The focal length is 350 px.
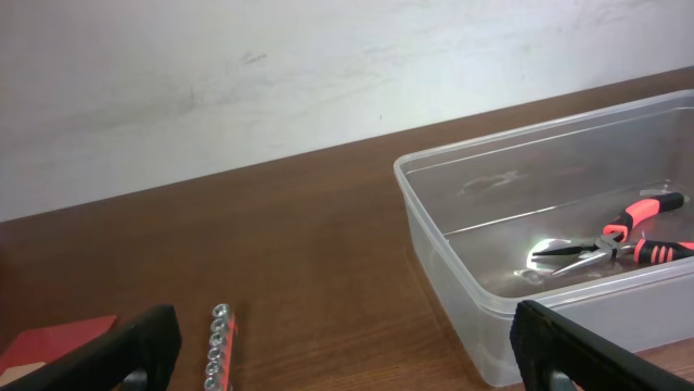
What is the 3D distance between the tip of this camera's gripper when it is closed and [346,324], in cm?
22.1

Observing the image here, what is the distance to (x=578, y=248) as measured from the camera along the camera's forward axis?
31.7cm

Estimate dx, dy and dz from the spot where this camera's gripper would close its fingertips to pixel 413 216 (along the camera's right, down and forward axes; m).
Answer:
(0.055, -0.017, 0.193)

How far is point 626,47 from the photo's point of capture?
0.63 meters

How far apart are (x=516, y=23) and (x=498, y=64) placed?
0.07 metres

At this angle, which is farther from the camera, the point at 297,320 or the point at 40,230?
the point at 40,230

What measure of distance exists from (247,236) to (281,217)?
0.162 ft

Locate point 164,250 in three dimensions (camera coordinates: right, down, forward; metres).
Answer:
(-0.232, 0.068, 0.443)

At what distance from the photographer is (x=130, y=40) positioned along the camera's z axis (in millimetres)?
503

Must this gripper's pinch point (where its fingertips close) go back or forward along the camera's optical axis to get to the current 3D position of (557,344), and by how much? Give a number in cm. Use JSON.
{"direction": "back", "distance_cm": 2.0}

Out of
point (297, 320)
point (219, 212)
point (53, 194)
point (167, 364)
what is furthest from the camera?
point (53, 194)

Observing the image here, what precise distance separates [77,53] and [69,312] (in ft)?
1.19

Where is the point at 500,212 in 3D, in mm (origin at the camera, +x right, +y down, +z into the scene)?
(160, 17, 369)

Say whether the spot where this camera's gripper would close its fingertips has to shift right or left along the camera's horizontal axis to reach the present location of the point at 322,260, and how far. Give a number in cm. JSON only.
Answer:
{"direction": "left", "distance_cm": 2.6}

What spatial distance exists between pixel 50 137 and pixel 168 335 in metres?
0.63

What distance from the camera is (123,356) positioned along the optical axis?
0.237 feet

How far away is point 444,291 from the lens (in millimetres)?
271

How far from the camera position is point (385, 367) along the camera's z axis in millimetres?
263

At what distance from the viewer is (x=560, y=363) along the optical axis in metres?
0.07

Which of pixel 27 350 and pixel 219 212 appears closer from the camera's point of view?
pixel 27 350

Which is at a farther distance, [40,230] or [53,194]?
[53,194]

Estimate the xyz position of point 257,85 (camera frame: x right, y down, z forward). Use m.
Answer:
(-0.144, -0.177, 0.560)

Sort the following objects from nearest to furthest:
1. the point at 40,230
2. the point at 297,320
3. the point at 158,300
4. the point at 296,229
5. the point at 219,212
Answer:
the point at 297,320 → the point at 158,300 → the point at 296,229 → the point at 219,212 → the point at 40,230

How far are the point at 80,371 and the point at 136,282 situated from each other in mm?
393

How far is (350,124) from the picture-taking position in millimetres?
616

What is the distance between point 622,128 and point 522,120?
25.7cm

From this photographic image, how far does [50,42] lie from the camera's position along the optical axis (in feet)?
1.60
